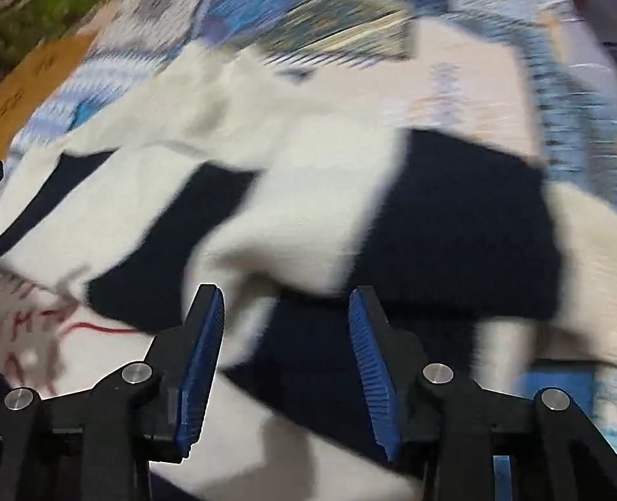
Depth-wise, the surface at x=347, y=41 or the surface at x=83, y=204: which comes first?
the surface at x=83, y=204
How far does the surface at x=141, y=261 sit from the surface at x=83, y=204?
approximately 8.6 centimeters
between the surface at x=77, y=18 and the surface at x=286, y=222 which is further from camera
the surface at x=77, y=18
what is distance of the surface at x=184, y=145 to the camera
approximately 26.1 centimeters
Give me the range from the camera to the surface at x=606, y=246.
approximately 17.4 centimeters
How far off is the surface at x=141, y=261 from whoever took this picture?
approximately 21.2 centimeters
